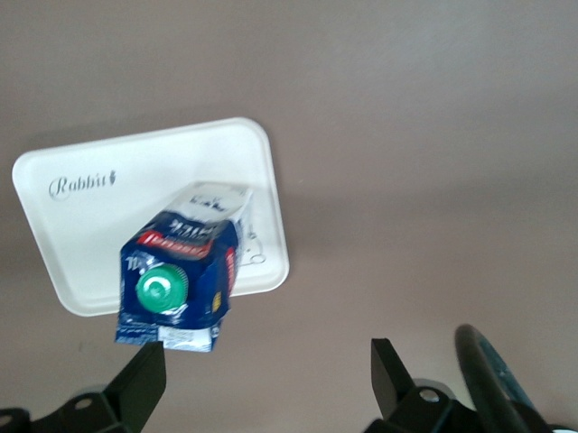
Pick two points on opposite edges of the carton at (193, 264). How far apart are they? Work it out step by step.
Real span: about 9.4 cm
Opposite edges: (120, 256), (236, 270)
Span in the image = sqrt((236 - 120)^2 + (270 - 256)^2) = 117 px
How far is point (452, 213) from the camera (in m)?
0.441
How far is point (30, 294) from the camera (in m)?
0.469
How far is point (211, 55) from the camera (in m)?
0.387
